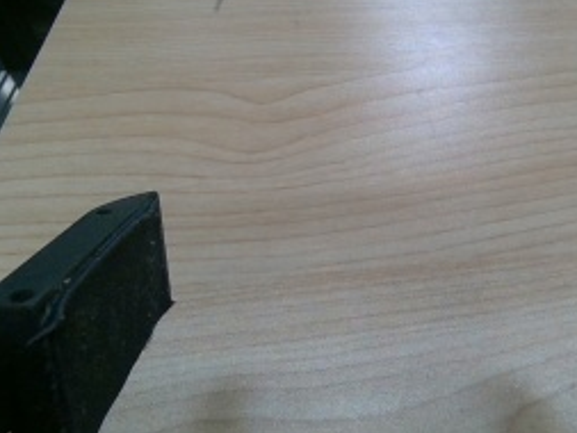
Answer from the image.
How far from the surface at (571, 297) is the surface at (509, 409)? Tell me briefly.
Roughly 40 millimeters.
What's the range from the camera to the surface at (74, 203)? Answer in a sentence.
It's 177 millimeters away.
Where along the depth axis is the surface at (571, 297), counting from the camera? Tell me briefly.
136 millimeters or so.
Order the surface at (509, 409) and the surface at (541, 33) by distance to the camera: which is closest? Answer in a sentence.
The surface at (509, 409) is nearer the lens.
